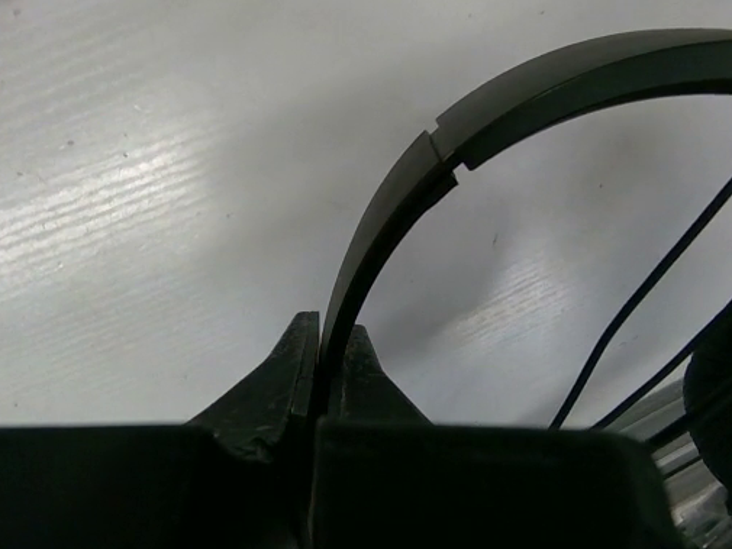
Checking: how far is the surface at column 671, row 34 from my camera right now? No need to be exact. Answer: 9 centimeters
What's the depth to the surface at column 555, row 299? No need to be exact. Answer: 27 centimeters
Less than 17 centimeters between the lens and the surface at column 677, row 241? Answer: no
Report the depth value at the surface at column 283, row 183. No need to be exact. Answer: 23 centimeters
